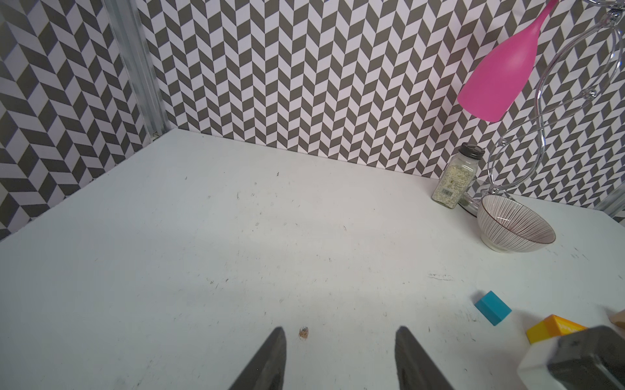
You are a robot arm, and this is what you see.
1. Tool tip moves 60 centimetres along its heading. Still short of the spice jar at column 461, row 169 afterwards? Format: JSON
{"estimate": false}
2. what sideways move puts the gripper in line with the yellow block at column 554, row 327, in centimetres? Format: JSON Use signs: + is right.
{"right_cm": 25}
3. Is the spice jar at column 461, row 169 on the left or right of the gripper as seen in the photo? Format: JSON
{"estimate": "right"}
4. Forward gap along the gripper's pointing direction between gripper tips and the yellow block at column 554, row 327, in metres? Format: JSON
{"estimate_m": 0.10}
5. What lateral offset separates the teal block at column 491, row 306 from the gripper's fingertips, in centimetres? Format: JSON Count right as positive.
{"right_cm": 20}
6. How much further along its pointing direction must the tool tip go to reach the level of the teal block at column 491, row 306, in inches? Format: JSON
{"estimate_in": 5}
